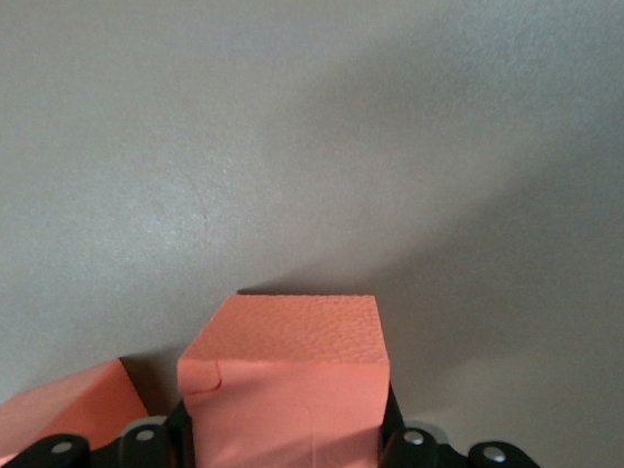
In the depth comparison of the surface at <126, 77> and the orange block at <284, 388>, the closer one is the orange block at <284, 388>.
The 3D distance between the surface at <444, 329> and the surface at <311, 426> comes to 7.7 centimeters.
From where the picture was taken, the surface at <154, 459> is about 10.0 centimeters away.
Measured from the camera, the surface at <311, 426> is 12.4 centimeters away.
